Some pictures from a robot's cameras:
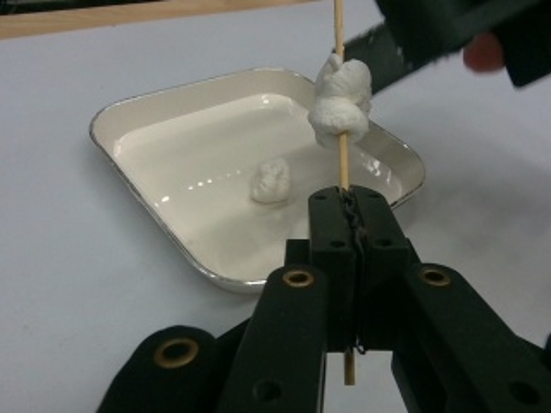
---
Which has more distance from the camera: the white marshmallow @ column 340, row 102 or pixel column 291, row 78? pixel column 291, row 78
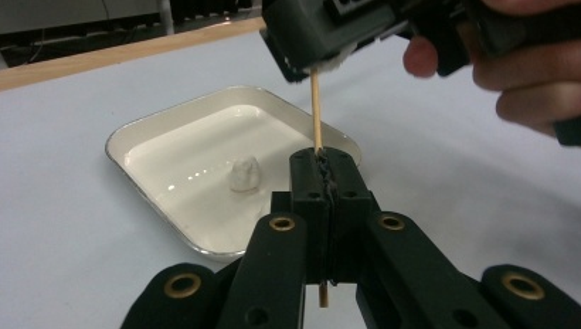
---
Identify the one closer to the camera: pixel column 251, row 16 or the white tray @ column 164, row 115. the white tray @ column 164, row 115
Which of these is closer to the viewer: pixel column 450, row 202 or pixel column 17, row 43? pixel column 450, row 202
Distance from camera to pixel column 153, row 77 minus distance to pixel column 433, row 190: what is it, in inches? about 3.6 inches
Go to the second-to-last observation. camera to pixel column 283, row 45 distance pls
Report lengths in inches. about 13.9 inches
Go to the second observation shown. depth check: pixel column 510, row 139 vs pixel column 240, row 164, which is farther pixel column 510, row 139
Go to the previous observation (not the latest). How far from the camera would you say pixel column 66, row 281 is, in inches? about 6.5 inches
